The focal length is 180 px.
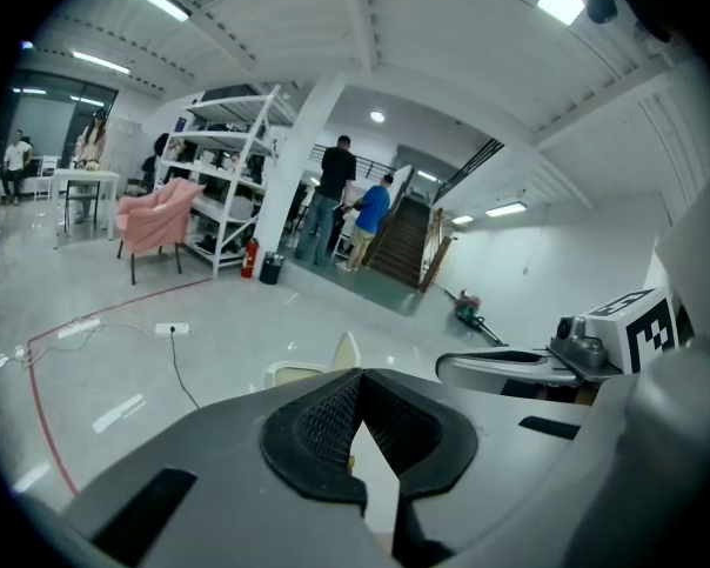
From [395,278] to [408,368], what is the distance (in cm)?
234.2

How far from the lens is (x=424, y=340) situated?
1.911 meters

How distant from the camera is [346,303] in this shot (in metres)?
1.977

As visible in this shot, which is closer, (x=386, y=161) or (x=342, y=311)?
(x=342, y=311)

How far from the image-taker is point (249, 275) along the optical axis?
6.026ft

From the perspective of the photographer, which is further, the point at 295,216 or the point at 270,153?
the point at 295,216

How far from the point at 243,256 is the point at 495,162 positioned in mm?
3779

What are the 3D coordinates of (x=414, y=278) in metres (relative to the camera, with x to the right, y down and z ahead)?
(1.300, -0.129, 3.765)

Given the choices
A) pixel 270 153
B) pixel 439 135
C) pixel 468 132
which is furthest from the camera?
pixel 439 135

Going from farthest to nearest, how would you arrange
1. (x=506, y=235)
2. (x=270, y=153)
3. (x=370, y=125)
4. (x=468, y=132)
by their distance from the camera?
(x=370, y=125)
(x=468, y=132)
(x=506, y=235)
(x=270, y=153)

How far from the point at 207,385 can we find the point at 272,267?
1402 mm

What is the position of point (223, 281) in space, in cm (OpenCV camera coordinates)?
(-130.3, -2.2, 154.5)

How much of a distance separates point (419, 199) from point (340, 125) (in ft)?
15.547

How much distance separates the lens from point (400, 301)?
2337 mm

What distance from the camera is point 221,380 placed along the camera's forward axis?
0.737 metres

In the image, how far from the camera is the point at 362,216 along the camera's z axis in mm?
2447

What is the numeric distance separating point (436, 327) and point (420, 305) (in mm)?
639

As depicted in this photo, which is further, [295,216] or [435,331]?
[295,216]

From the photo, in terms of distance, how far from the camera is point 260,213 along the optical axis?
1.765m

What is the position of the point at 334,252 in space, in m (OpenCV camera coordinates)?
(-0.368, -0.568, 3.124)

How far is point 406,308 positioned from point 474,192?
3.108 metres

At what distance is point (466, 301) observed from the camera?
277.0 cm

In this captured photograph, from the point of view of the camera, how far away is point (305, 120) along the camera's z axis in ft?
4.837
